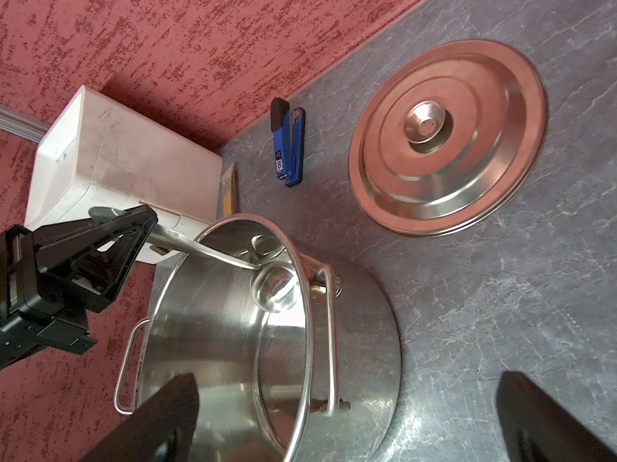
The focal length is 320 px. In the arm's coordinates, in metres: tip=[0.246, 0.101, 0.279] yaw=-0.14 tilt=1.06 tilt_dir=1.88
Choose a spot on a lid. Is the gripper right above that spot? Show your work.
Lid: pixel (451, 125)
Where the gripper would land: (526, 380)
Error right in the picture ≈ -0.023 m
Error up in the picture ≈ 0.263 m
Picture right, in the arm's axes = (cos(yaw), sin(yaw)) = (cos(-0.14), sin(-0.14)) = (0.990, -0.140)
Picture up, in the arm's axes = (-sin(yaw), cos(yaw)) = (0.140, 0.990)
Move = error right × picture right + error up × picture up = -0.023 × (0.990, -0.140) + 0.263 × (0.140, 0.990) = (0.014, 0.264) m
Target = tip + move = (0.246, 0.101) + (0.014, 0.264) = (0.260, 0.365) m
Length of the move = √(0.014² + 0.264²) = 0.264 m
Lined up (within 0.02 m)? 0.264 ≥ 0.02, so no
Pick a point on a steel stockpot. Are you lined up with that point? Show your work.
Steel stockpot: pixel (282, 336)
Where the gripper would land: (526, 380)
Error right in the picture ≈ -0.308 m
Error up in the picture ≈ 0.050 m
Picture right, in the arm's axes = (cos(yaw), sin(yaw)) = (cos(-0.14), sin(-0.14)) = (0.990, -0.140)
Picture up, in the arm's axes = (-sin(yaw), cos(yaw)) = (0.140, 0.990)
Move = error right × picture right + error up × picture up = -0.308 × (0.990, -0.140) + 0.050 × (0.140, 0.990) = (-0.298, 0.093) m
Target = tip + move = (0.246, 0.101) + (-0.298, 0.093) = (-0.052, 0.194) m
Length of the move = √((-0.298)² + 0.093²) = 0.312 m
Lined up (within 0.02 m)? 0.312 ≥ 0.02, so no
